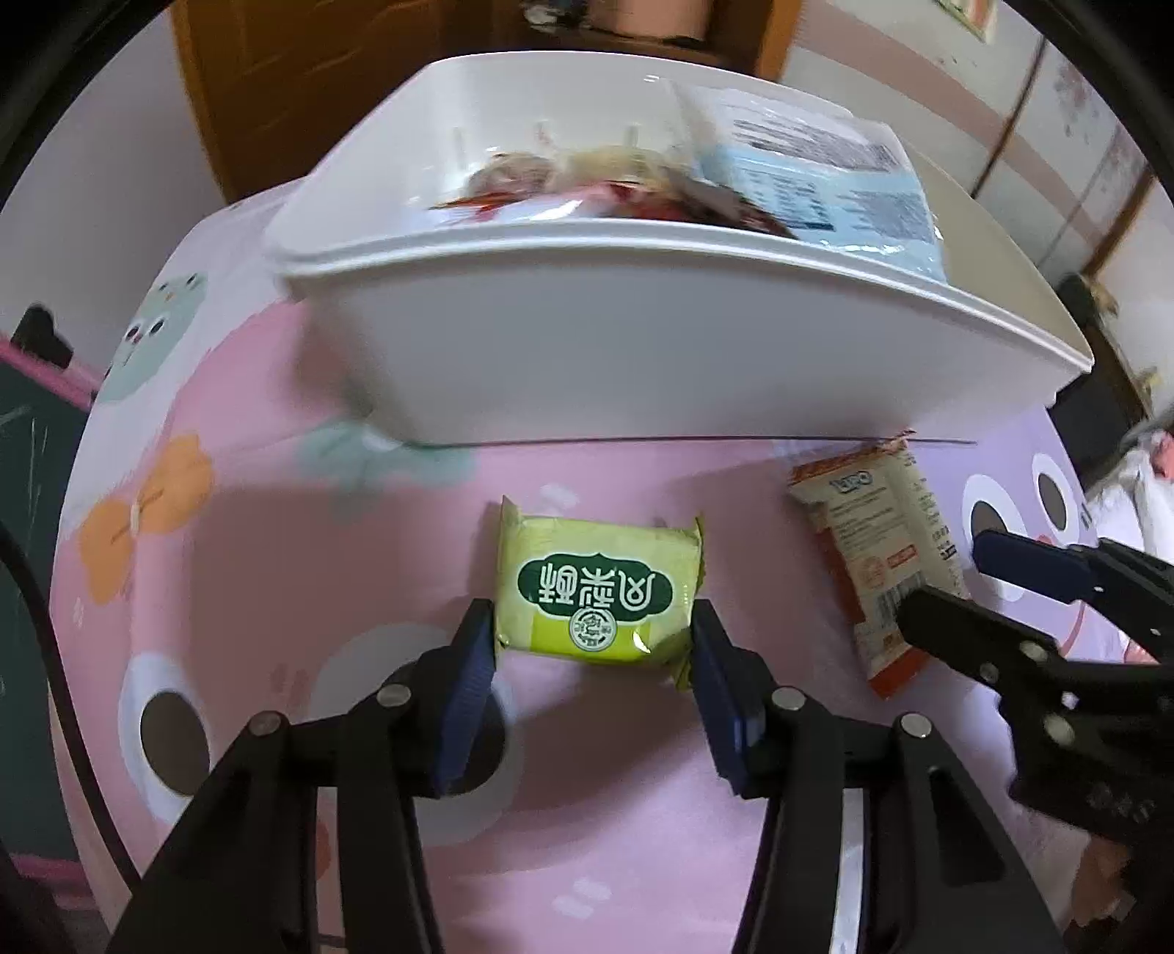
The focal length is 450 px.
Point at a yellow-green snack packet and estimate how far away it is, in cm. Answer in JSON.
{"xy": [588, 591], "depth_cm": 11.0}
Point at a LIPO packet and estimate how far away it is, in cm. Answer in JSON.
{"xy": [870, 505], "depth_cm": 13.3}
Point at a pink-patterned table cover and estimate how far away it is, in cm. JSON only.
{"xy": [254, 551], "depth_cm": 12.7}
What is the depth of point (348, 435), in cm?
14.8
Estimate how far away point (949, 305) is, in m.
0.081
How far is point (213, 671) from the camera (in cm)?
10.8
